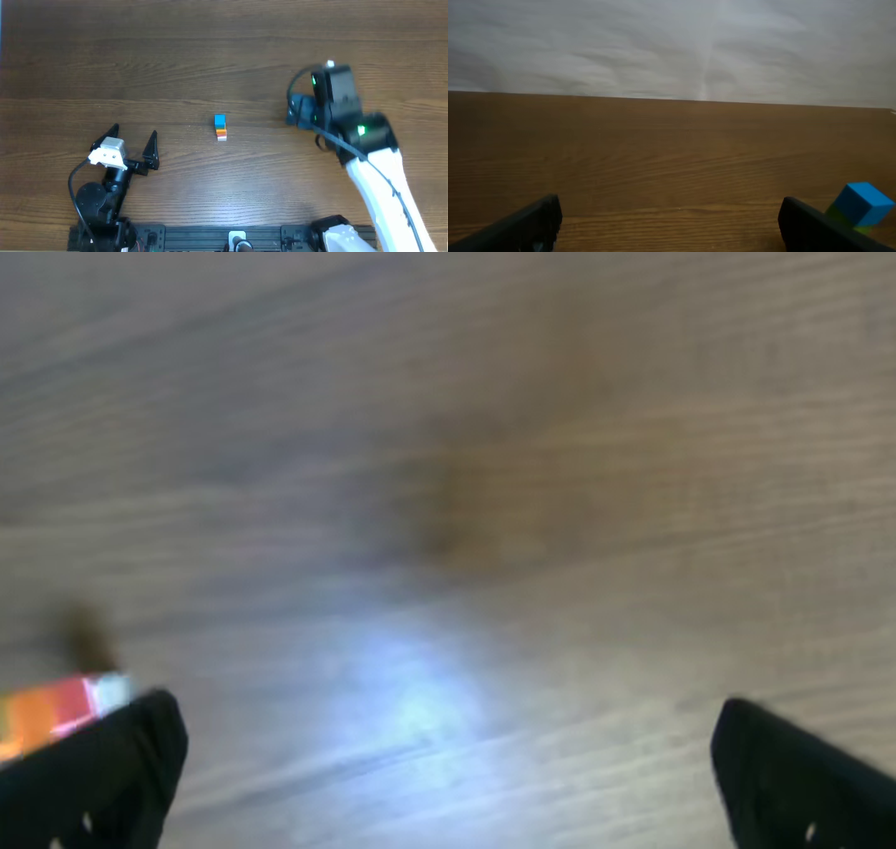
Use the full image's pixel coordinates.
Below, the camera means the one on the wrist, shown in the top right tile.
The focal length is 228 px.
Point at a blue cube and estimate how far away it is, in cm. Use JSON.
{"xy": [862, 203], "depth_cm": 19.9}
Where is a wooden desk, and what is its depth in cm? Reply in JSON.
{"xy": [657, 154], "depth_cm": 42.8}
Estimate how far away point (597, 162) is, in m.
0.39
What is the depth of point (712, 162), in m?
0.43
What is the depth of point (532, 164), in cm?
36.3
